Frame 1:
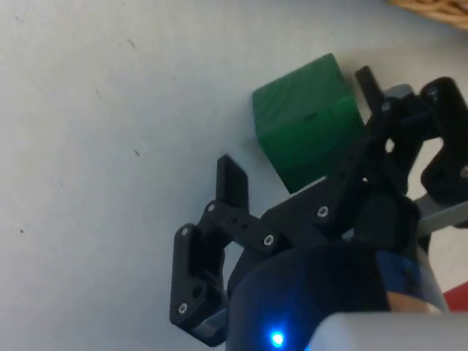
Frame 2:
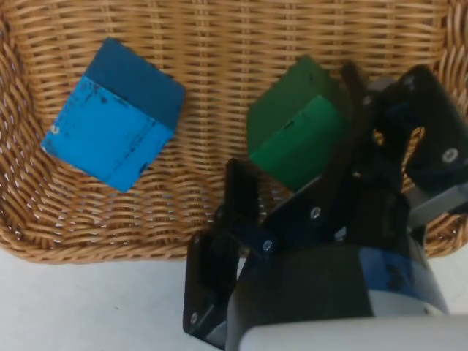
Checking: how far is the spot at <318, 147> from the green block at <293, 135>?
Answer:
roughly 1.5 cm
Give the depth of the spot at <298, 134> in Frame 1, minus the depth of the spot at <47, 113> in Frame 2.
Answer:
-5.7 cm
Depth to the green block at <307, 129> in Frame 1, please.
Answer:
roughly 21.1 cm
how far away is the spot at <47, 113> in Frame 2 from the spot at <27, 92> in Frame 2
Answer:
roughly 1.7 cm
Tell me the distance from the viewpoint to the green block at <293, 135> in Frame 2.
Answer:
roughly 22.1 cm
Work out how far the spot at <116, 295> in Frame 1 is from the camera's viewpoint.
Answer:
roughly 37.0 cm
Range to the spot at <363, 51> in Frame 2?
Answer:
roughly 25.0 cm
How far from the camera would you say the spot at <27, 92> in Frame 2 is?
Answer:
roughly 25.9 cm
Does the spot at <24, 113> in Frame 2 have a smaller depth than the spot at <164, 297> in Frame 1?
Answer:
yes
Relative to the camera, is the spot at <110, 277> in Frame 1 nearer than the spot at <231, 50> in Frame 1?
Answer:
no
